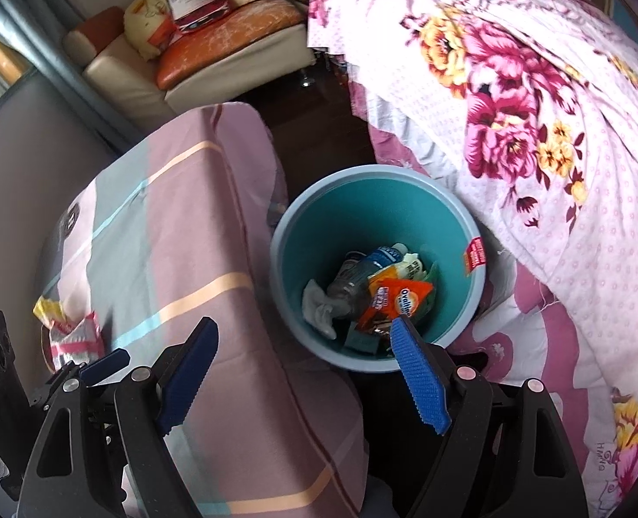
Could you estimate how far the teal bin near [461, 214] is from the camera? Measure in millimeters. 265mm.
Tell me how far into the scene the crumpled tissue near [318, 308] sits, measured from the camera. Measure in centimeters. 34.1cm.
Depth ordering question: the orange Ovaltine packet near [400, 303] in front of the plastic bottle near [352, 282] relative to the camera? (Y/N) Y.
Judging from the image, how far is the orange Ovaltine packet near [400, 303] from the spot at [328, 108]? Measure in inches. 39.3in.
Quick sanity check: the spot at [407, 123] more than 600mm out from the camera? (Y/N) N.
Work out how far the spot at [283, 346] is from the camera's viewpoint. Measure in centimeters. 26.8cm.
